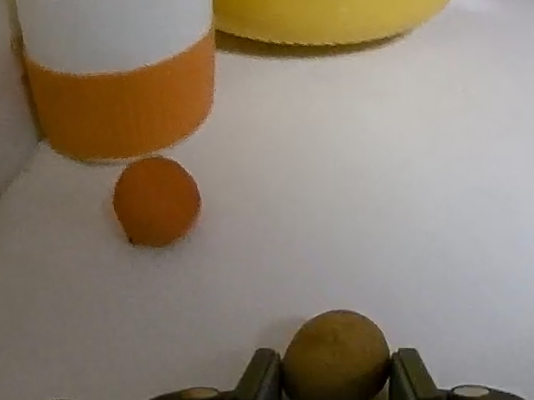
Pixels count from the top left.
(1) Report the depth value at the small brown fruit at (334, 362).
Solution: Approx. 150 mm
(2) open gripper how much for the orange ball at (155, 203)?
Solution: Approx. 29 mm
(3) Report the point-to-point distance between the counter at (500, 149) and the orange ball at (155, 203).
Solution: Approx. 147 mm
